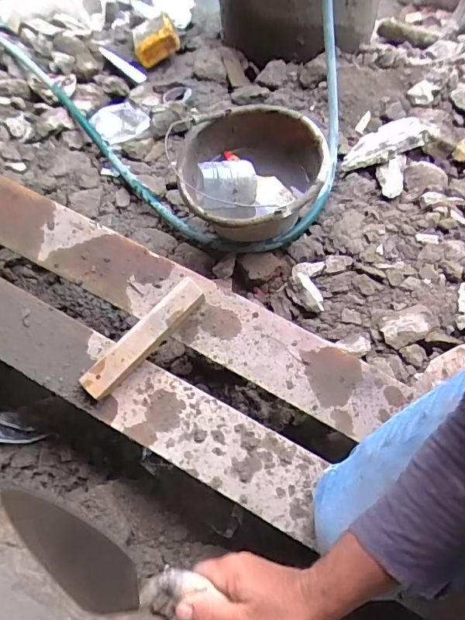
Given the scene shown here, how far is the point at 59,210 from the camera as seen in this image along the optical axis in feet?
2.45

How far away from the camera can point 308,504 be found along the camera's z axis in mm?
617

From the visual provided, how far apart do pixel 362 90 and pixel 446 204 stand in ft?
1.39

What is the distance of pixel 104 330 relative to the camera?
895 mm

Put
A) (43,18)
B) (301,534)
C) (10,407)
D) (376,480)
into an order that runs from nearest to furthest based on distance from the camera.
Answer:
(376,480)
(301,534)
(10,407)
(43,18)

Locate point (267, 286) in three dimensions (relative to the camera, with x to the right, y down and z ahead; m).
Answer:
(0.074, -0.049, 0.928)

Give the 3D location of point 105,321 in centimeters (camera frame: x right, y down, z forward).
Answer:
(-25.8, 2.3, 90.4)

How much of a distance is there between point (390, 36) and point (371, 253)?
990 millimetres

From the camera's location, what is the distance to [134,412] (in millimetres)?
662

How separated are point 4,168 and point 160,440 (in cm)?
76.4

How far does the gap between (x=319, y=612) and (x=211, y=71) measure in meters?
1.33

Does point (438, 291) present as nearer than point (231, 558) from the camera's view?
No

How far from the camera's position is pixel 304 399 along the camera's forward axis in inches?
26.23

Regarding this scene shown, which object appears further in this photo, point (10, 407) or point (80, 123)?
point (80, 123)

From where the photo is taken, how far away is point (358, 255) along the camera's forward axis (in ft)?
2.99

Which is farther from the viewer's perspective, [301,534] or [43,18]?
[43,18]

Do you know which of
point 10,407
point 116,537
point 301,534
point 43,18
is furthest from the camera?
point 43,18

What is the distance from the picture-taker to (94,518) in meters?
0.69

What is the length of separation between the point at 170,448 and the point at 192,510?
0.17 meters

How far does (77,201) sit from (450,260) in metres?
0.80

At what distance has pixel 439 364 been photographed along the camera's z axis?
0.75 m

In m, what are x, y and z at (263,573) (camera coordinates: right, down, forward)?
(0.028, 0.246, 0.414)

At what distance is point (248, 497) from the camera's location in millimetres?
618
